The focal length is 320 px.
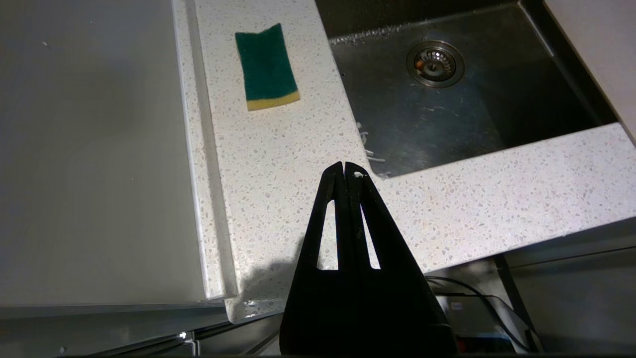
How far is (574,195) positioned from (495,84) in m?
0.384

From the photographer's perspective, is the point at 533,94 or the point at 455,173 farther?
the point at 533,94

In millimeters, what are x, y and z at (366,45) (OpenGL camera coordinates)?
(100, 292, -684)

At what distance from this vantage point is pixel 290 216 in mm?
322

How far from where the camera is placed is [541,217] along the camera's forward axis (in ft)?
1.050

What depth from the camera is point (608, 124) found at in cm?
37.0

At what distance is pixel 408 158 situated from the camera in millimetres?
587

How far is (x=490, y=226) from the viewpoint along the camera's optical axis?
1.039 feet

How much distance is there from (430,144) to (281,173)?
36.0 centimetres

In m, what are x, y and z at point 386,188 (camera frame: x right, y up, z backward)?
(0.068, -0.005, -0.329)

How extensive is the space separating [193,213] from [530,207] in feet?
1.071

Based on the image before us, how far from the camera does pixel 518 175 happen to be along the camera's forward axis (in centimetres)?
33.4

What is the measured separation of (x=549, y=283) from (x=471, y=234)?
726mm

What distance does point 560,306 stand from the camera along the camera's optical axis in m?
0.825

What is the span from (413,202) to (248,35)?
0.288 m

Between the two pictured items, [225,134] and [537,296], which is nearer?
[225,134]

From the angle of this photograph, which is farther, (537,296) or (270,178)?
(537,296)

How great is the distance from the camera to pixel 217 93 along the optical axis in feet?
1.232

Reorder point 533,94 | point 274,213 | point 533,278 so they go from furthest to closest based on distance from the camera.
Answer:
1. point 533,278
2. point 533,94
3. point 274,213

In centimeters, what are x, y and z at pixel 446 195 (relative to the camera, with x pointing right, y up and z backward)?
(12.9, -1.2, -32.8)

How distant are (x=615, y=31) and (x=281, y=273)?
502 millimetres

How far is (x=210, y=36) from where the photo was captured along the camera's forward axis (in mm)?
406

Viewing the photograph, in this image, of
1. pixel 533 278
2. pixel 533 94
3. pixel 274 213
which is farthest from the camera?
pixel 533 278
